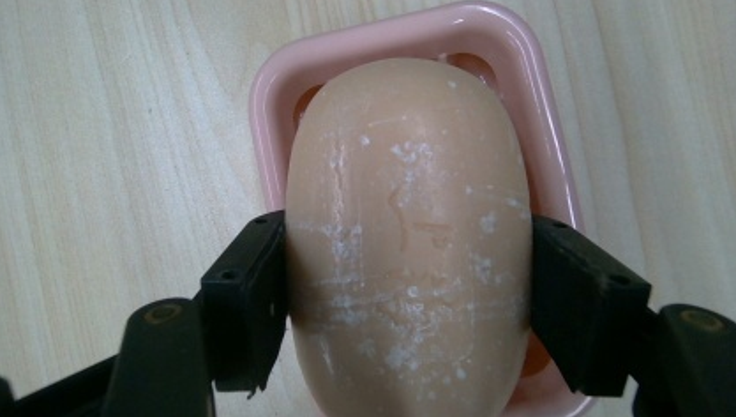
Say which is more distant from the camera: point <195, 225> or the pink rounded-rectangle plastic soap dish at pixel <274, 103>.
point <195, 225>

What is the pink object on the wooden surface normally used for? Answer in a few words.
Holding a bar of soap

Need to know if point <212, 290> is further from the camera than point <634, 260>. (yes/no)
no

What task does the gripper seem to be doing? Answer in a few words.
Picking up or placing a soap bar

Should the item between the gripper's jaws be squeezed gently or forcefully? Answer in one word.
Gently

